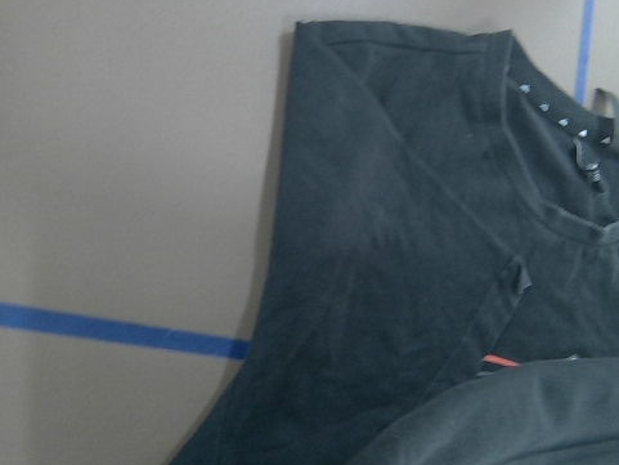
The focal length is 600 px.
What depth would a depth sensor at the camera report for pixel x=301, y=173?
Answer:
Around 325mm
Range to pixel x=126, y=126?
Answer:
Around 289mm
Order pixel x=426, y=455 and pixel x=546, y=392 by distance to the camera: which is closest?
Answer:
Pixel x=426, y=455
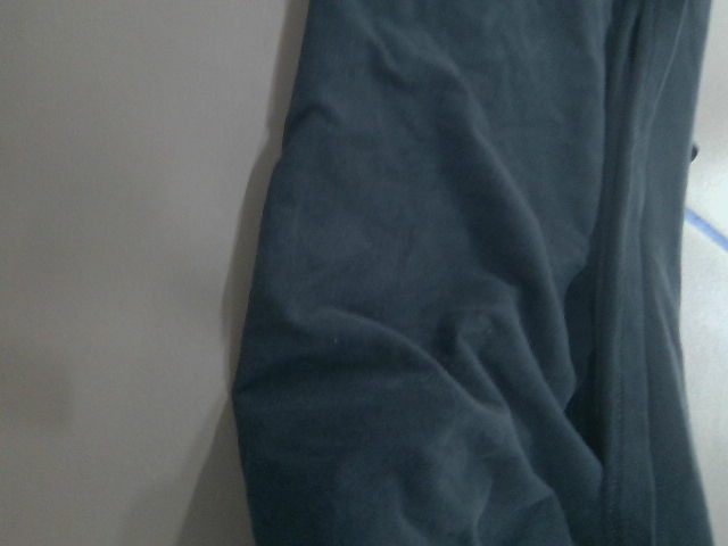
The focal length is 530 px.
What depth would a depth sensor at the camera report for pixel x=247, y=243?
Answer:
Around 210mm
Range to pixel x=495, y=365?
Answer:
Around 242mm
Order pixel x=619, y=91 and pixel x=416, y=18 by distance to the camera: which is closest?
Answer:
Pixel x=416, y=18
